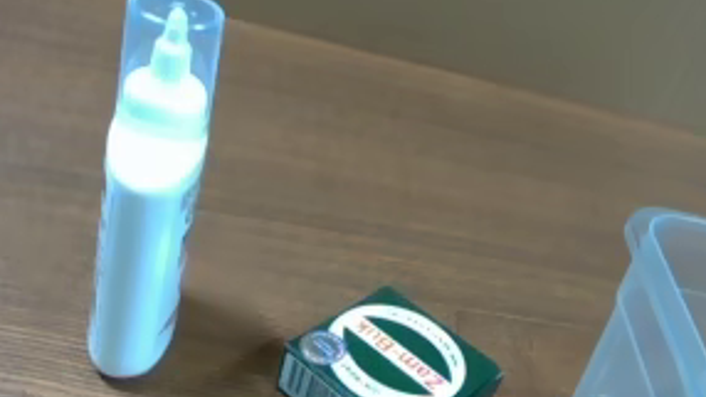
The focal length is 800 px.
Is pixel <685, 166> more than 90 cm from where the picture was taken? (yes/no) no
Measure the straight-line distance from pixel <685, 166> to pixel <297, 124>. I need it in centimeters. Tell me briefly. The actual distance between pixel <685, 166> and pixel <297, 124> is close to 29.2 cm.
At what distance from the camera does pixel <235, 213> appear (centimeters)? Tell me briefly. Looking through the camera, pixel <235, 213> is about 40.6 cm away.
